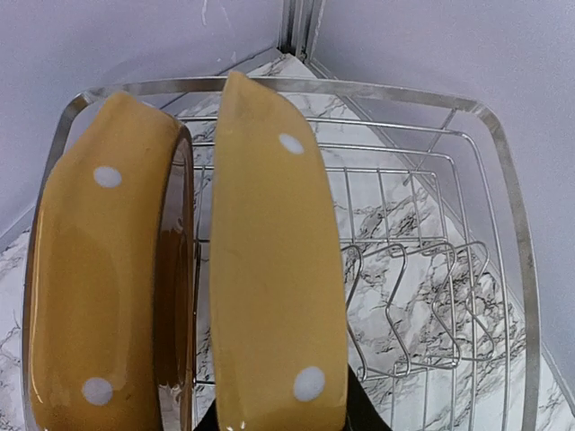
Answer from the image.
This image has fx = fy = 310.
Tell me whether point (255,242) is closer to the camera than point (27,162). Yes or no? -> Yes.
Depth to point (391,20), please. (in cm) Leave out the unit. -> 23.8
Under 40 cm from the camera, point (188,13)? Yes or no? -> Yes.
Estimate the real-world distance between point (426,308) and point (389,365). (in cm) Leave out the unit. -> 6.1
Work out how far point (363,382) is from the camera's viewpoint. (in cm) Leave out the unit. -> 22.8
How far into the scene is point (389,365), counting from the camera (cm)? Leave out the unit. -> 23.3
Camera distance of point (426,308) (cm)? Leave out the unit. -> 24.9
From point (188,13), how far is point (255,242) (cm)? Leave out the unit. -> 26.7
